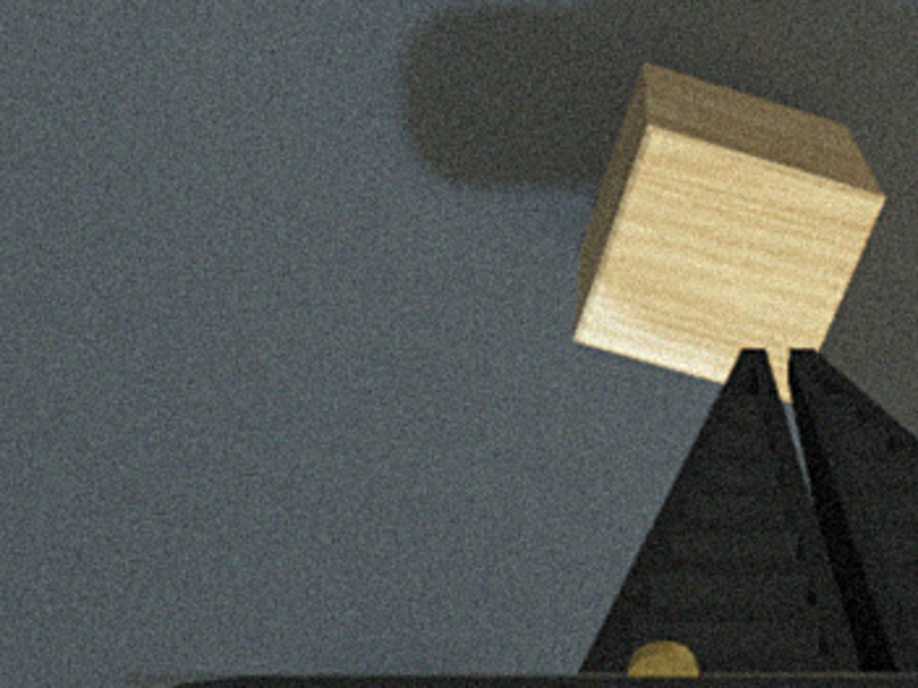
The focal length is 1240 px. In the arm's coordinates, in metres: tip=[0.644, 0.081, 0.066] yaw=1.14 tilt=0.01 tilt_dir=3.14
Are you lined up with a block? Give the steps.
Block: at (720, 228)
Spot straight below the gripper: (732, 183)
Error right in the picture ~ -0.002 m
Error up in the picture ~ -0.008 m
Picture right, in the arm's axes = (cos(yaw), sin(yaw)) = (cos(1.14), sin(1.14)) = (0.418, 0.909)
Picture up, in the arm's axes = (-sin(yaw), cos(yaw)) = (-0.909, 0.418)
Move = error right * picture right + error up * picture up = -0.002 * (0.418, 0.909) + (-0.008) * (-0.909, 0.418) = (0.006, -0.005) m
New position = tip + move = (0.644, 0.081) + (0.006, -0.005) = (0.650, 0.076) m
Length of the move = sqrt(0.006**2 + (-0.005)**2) = 0.008 m
Lined up (within 0.02 m)? 0.008 < 0.02, so yes
